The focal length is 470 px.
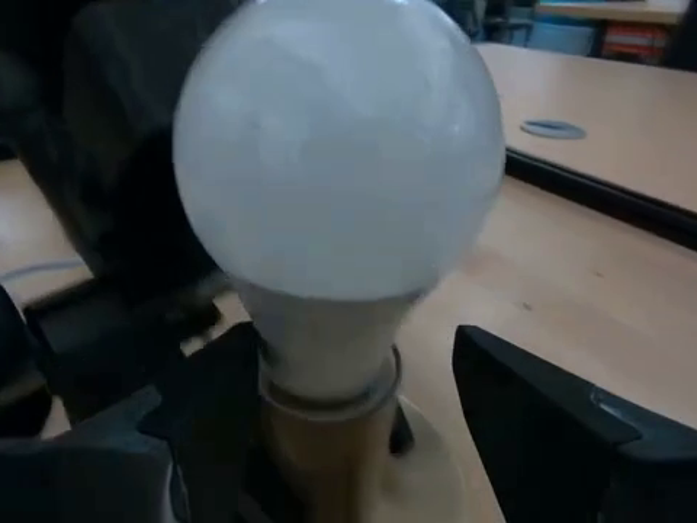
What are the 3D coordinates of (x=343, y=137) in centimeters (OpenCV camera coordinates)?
(-0.1, -1.8, 7.1)

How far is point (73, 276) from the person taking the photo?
0.950 feet

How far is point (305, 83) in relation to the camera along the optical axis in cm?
7.1

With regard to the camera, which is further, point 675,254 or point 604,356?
point 675,254

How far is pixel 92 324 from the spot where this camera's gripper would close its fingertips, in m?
0.072

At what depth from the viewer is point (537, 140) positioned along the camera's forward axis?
1.923 ft

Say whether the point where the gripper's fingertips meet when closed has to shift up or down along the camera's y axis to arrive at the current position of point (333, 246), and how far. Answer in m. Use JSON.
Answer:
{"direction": "up", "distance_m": 0.022}

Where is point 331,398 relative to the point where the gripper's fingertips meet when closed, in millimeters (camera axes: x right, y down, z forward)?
(-6, 14, 4)

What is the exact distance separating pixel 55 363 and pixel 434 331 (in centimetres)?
19.4

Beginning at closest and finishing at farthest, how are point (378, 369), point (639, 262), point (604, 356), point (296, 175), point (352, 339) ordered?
point (296, 175) < point (352, 339) < point (378, 369) < point (604, 356) < point (639, 262)

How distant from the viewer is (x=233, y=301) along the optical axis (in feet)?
0.930

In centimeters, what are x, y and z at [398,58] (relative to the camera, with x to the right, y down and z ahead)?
(0.8, -3.1, 7.3)

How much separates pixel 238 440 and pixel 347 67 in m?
0.069

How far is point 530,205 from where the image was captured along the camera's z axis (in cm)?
42.1

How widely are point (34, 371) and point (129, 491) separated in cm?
9.1

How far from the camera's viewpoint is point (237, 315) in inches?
10.65

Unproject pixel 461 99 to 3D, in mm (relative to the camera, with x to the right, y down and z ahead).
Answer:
(18, -25, 76)

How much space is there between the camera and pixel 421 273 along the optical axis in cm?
8.0

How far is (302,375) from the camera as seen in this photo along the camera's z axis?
0.105 m

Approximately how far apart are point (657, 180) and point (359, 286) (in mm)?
509

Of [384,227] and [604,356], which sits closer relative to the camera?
[384,227]

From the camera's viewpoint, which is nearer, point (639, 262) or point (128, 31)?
point (128, 31)

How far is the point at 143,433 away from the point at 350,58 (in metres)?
0.060

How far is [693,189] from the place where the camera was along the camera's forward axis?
46.8 centimetres

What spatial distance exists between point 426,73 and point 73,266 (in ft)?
0.979

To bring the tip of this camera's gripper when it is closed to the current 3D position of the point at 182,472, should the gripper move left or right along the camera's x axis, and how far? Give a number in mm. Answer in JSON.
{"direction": "left", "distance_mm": 25}

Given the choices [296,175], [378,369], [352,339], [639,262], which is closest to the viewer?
[296,175]
